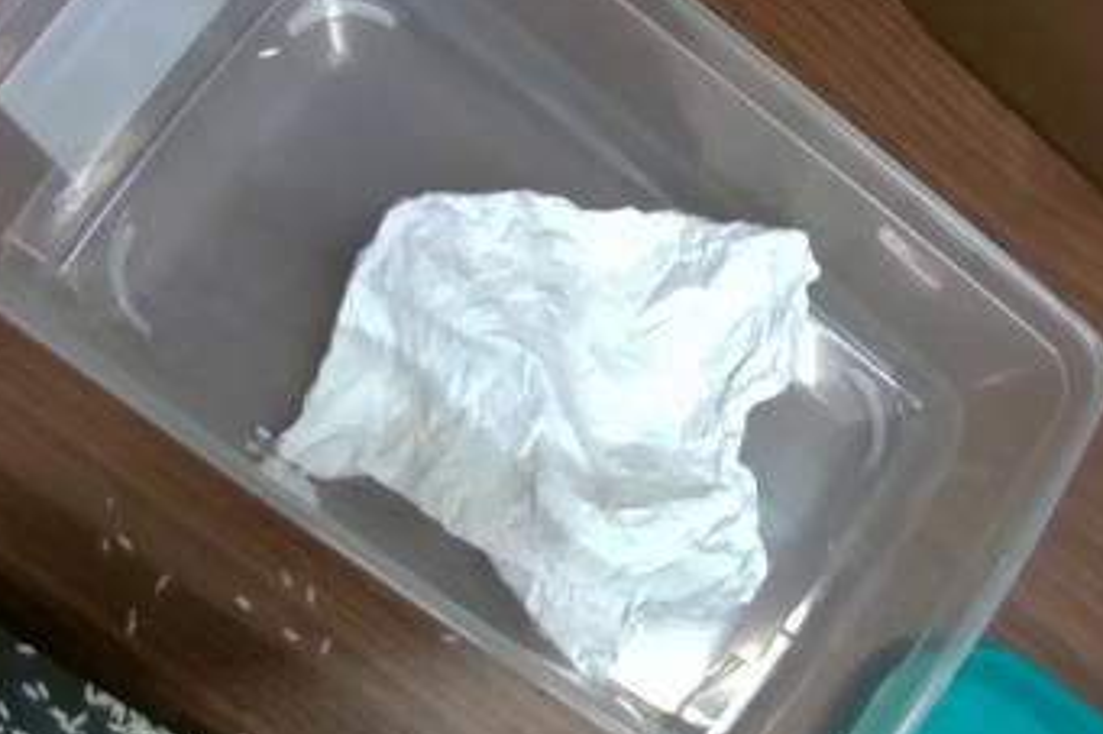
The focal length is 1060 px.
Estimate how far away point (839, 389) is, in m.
0.414
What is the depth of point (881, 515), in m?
0.415
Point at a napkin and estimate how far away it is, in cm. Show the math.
Pixel: (570, 415)
Opposite edges: (341, 301), (758, 485)
Apparent span = √((758 - 341)² + (485 - 301)²) = 456 px
Real span ≈ 15.3 cm
Depth = focal length × real span / apparent span = 1060 × 15.3 / 456 = 35.6 cm
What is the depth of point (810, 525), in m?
0.414
